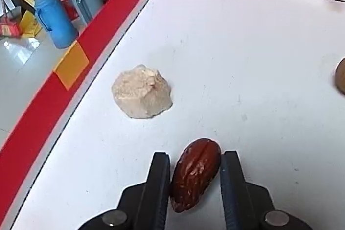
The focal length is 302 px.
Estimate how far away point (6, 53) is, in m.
1.71
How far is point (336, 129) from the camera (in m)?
0.14
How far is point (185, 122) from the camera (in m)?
0.15
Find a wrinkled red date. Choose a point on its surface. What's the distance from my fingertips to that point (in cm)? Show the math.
Where the fingertips would meet: pixel (191, 164), depth ≈ 13.1 cm
Wrinkled red date: pixel (196, 180), depth ≈ 11.5 cm
Forward = object depth - fingertip depth = 11.5 - 13.1 = -1.6 cm
Right of the fingertips ≈ 0.2 cm
Down from the fingertips ≈ 0.2 cm
Straight-line distance = sqrt(forward^2 + right^2 + down^2) = sqrt((-1.6)^2 + 0.2^2 + 0.2^2) = 1.6 cm
